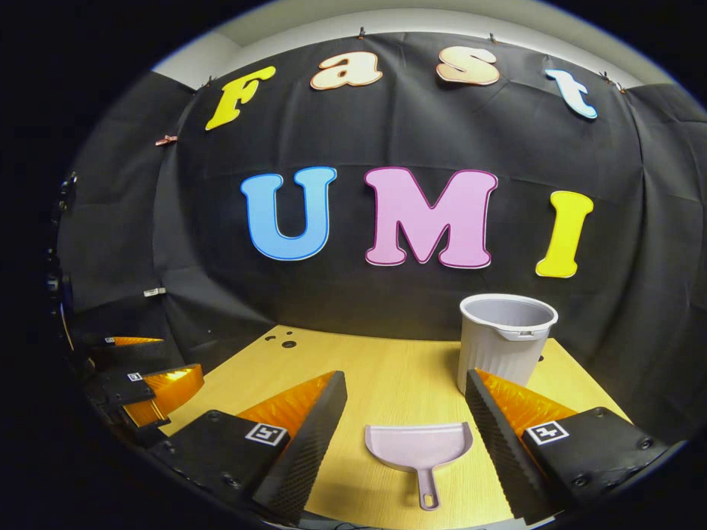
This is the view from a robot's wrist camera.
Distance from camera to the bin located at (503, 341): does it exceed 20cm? Yes.
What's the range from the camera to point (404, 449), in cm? 30.8cm.
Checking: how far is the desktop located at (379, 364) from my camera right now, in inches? 24.4in.
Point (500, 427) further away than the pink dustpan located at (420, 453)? No.
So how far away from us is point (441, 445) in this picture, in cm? 30.3cm.
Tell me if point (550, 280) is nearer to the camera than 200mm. No.
